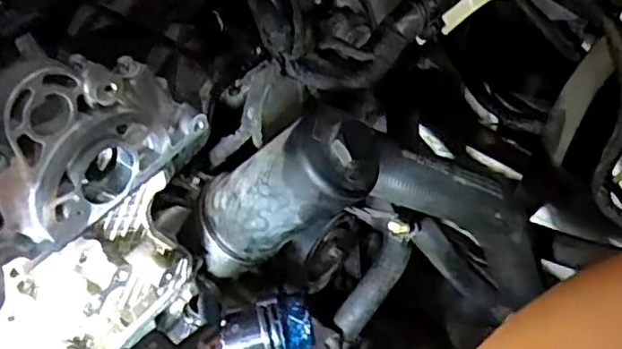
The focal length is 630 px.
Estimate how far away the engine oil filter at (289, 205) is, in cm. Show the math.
Edge pixels: (201, 239), (372, 131)
Physical span ≈ 13.5 cm
Apparent span = √((372 - 201)² + (239 - 131)²) = 202 px
Distance from the camera = focal length · physical span / apparent span = 630 · 13.5 / 202 = 42.1 cm
